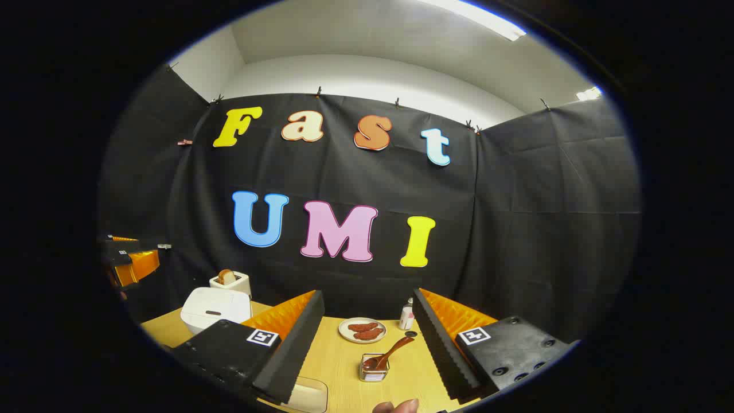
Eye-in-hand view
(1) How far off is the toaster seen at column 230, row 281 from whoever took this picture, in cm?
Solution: 56.4 centimetres
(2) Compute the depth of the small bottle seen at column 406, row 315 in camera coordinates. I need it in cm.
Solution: 62.4 centimetres
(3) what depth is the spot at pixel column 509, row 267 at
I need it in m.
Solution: 0.684 metres
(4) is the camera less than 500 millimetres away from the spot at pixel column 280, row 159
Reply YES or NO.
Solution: NO
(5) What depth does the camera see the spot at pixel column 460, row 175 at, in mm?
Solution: 1046 millimetres
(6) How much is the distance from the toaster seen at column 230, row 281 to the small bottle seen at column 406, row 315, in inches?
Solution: 29.9 inches
